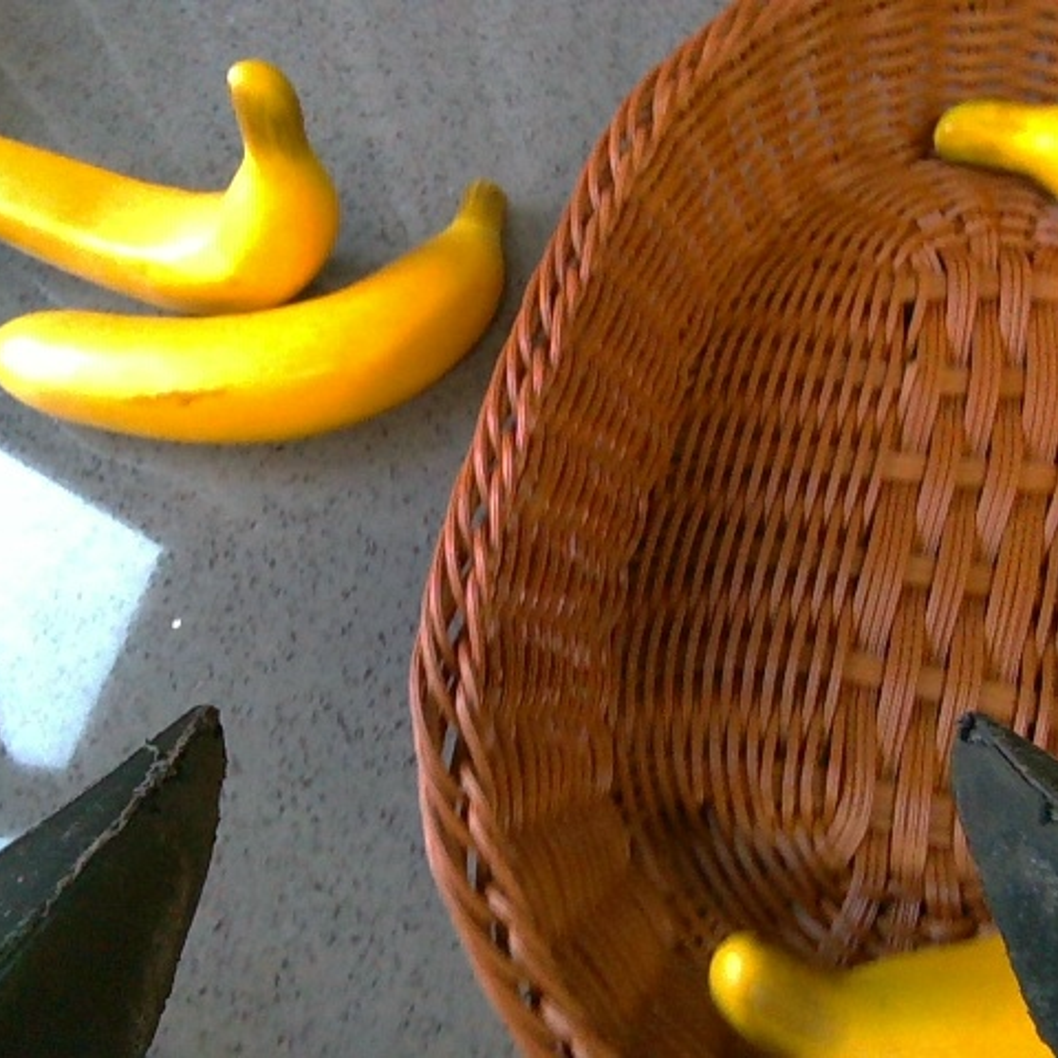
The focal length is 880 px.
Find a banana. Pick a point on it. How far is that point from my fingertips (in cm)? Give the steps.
Where the fingertips would meet: at (584, 736), depth: about 10.0 cm
Banana: at (287, 373), depth: about 26.3 cm
Ahead = object depth - fingertip depth = 26.3 - 10.0 = 16.3 cm
Right of the fingertips: about -7.6 cm
Down from the fingertips: about -7.2 cm
Straight-line distance = sqrt(ahead^2 + right^2 + down^2) = sqrt(16.3^2 + (-7.6)^2 + (-7.2)^2) = 19.4 cm
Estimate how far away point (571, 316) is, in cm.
22.1
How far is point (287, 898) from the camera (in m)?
0.243
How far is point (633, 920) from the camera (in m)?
0.202
